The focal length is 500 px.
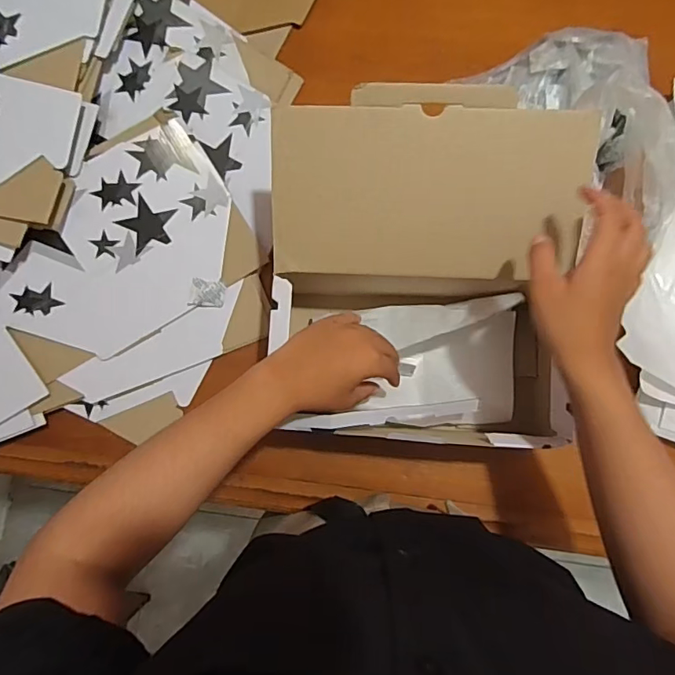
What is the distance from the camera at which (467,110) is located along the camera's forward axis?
421 mm

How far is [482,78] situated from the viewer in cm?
56.3

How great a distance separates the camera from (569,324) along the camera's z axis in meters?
0.364

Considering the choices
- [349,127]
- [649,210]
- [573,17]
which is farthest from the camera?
[573,17]

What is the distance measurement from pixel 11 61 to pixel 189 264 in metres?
0.264

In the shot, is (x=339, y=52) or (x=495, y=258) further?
(x=339, y=52)

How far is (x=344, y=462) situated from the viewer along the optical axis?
21.86 inches

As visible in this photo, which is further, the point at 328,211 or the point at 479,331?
the point at 479,331

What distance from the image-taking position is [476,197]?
17.63 inches

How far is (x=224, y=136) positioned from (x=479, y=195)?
30.4 cm

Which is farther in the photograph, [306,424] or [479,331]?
[479,331]

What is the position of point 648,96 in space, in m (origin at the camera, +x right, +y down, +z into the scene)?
(0.283, -0.219, 0.451)

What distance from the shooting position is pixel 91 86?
53.0 cm

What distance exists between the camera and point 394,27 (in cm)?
60.5

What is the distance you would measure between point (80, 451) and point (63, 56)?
0.427 metres

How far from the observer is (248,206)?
0.579m

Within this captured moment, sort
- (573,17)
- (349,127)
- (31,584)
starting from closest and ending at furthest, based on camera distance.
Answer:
(31,584) < (349,127) < (573,17)

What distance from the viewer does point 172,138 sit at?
538 mm

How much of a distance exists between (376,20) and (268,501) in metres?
0.589

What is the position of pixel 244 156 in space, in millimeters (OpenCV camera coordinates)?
(-108, -210, 574)

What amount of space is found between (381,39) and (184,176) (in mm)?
296

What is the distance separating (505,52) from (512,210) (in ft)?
0.883

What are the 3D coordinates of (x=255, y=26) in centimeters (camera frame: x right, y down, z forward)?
(-9.9, -37.6, 59.8)
